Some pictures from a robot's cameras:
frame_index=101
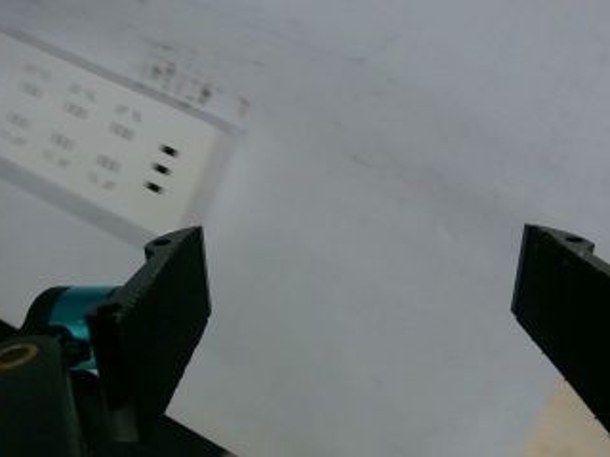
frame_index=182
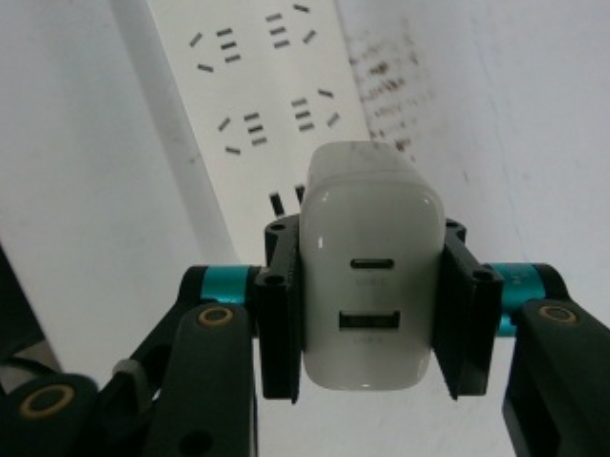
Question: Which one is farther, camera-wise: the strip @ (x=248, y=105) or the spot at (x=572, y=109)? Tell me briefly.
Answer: the spot at (x=572, y=109)

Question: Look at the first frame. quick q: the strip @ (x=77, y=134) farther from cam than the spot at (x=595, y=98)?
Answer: Yes

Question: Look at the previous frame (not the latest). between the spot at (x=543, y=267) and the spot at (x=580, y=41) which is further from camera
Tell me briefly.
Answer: The more distant is the spot at (x=580, y=41).

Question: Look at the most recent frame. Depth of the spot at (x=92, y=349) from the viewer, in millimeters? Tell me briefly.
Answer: I'd say 263 mm.

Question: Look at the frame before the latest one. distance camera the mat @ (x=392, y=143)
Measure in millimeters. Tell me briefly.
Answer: Depth: 292 mm.

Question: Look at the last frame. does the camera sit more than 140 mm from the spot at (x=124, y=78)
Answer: Yes

